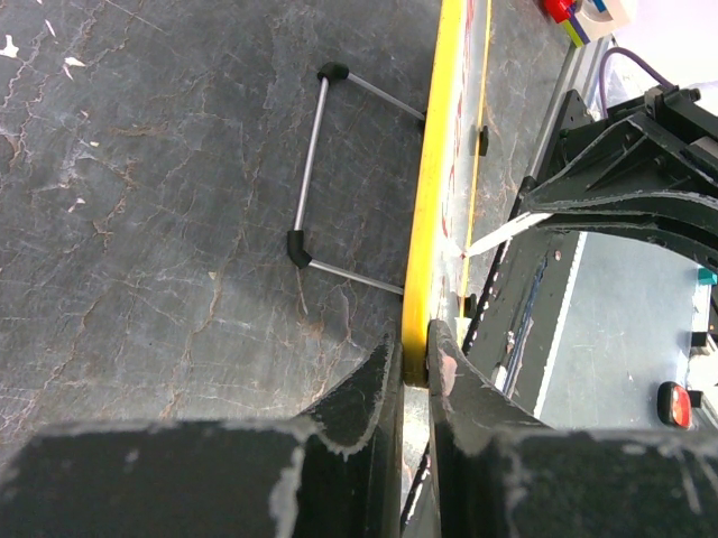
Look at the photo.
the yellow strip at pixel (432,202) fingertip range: 0.044 m.
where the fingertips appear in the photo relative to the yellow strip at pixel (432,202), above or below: Below.
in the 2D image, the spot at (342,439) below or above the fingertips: Below.
